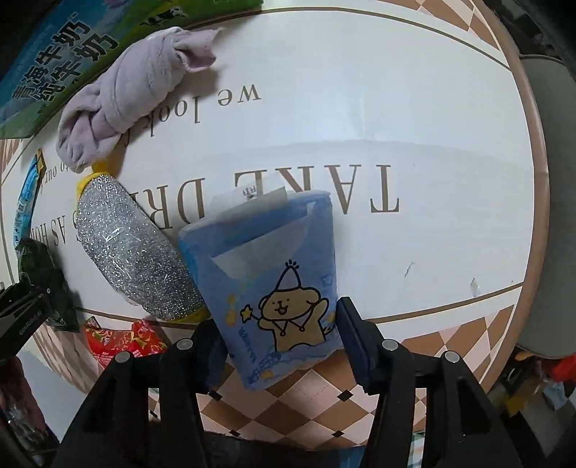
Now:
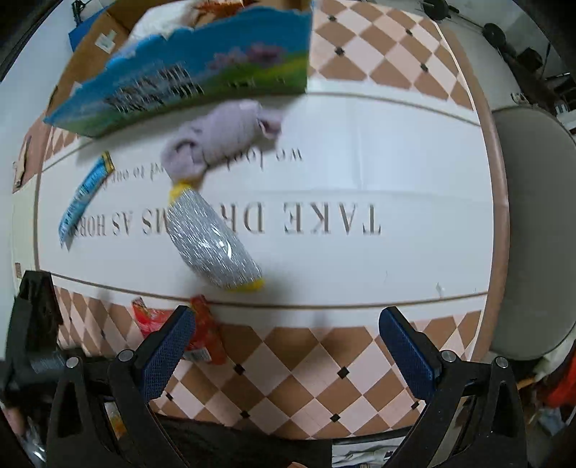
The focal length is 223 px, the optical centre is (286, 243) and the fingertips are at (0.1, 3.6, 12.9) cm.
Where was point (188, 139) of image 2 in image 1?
[80, 108]
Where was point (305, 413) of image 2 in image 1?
[301, 432]
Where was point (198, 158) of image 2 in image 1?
[102, 130]
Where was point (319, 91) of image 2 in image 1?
[283, 7]
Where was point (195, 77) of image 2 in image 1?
[98, 27]
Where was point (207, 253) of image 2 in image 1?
[124, 270]
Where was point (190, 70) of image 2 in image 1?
[87, 19]
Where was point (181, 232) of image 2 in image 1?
[90, 243]
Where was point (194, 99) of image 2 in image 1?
[110, 55]
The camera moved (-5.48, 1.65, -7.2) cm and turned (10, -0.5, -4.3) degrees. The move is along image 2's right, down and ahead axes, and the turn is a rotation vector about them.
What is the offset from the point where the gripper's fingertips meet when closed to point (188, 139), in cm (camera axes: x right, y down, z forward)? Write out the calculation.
In image 1: (80, 108)
Lens distortion: too large to triangulate
Estimated depth ≈ 16.4 cm
Right of the camera ≈ -8.6 cm
Down from the camera ≈ -9.0 cm
Offset = (right, down, depth) − fingertips = (-8.6, -9.0, 16.4) − (0.1, 3.6, 12.9) = (-8.7, -12.6, 3.5) cm
Is that point where the fingertips would close? no
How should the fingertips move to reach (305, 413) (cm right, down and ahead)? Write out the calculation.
In image 1: (301, 432)
Lens distortion: too large to triangulate
Estimated depth ≈ 21.2 cm
Right of the camera ≈ 2.2 cm
Down from the camera ≈ 20.7 cm
Offset = (right, down, depth) − fingertips = (2.2, 20.7, 21.2) − (0.1, 3.6, 12.9) = (2.1, 17.1, 8.3) cm
Is that point where the fingertips would close? no
